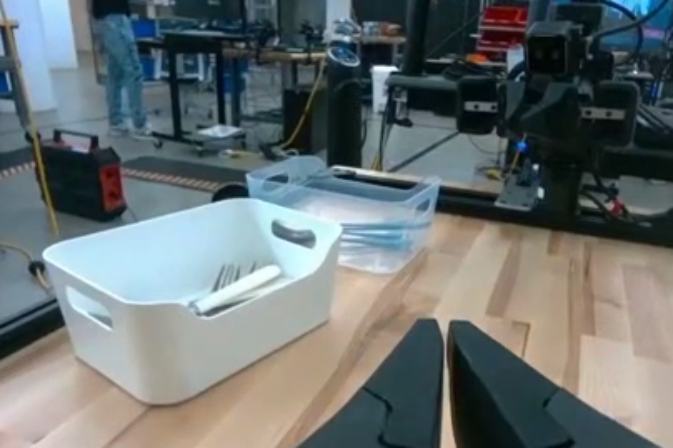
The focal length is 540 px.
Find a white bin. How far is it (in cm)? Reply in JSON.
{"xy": [130, 270], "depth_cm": 43.8}
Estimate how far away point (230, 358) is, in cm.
38.0
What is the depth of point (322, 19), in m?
4.844
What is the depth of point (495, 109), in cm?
59.0
